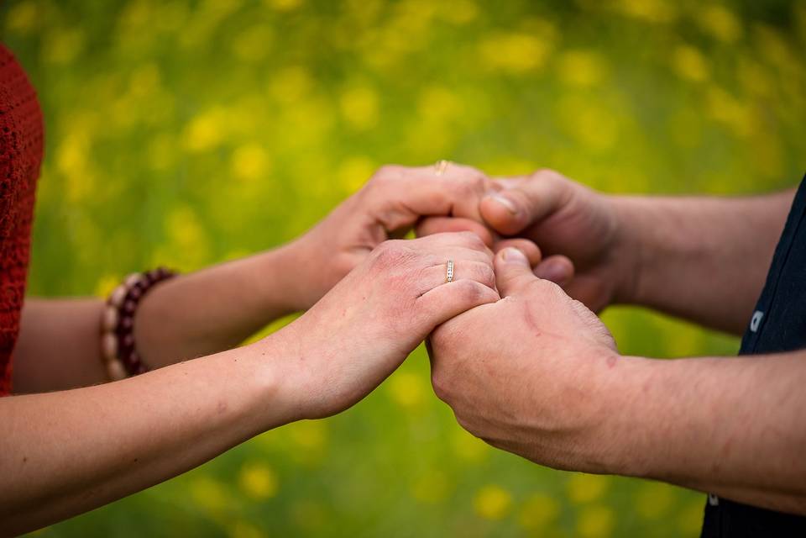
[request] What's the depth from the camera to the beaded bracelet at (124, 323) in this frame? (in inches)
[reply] 29.0 inches.
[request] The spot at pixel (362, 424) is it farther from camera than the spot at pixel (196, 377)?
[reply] Yes.
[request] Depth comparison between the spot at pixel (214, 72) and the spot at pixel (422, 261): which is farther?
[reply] The spot at pixel (214, 72).
